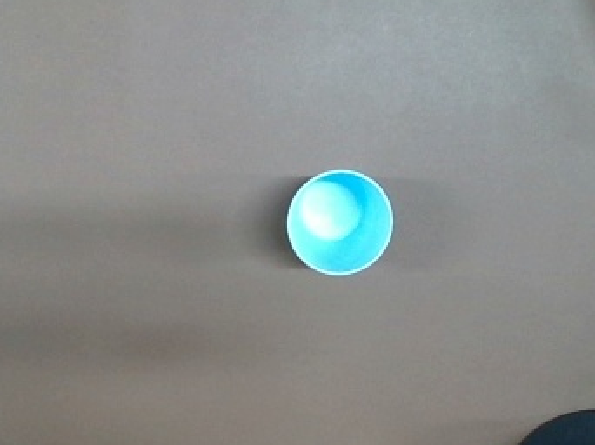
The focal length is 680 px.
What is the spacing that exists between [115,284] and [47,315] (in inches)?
2.76

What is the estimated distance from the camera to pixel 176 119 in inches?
22.38

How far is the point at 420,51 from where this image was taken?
0.57 metres

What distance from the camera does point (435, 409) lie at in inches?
23.98

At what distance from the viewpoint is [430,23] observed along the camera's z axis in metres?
0.56

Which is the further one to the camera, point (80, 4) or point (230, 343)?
point (230, 343)

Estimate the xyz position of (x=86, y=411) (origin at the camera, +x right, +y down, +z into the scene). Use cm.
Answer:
(-19.7, 17.6, 60.0)

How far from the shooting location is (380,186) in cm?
58.1

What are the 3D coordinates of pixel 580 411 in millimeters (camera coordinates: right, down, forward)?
(255, 171, 613)

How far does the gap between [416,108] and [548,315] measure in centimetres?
21.4

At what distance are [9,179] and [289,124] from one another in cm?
24.5

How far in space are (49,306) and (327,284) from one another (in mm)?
250

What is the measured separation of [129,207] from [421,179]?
0.25m

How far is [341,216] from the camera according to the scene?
1.863 ft

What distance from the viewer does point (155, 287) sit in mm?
587

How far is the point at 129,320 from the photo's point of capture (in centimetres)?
59.0

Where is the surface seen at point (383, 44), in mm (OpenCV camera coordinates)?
(68, -141, 565)

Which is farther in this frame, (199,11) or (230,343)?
(230,343)

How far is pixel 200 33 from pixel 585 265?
1.236 feet

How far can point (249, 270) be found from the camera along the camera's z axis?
588 mm
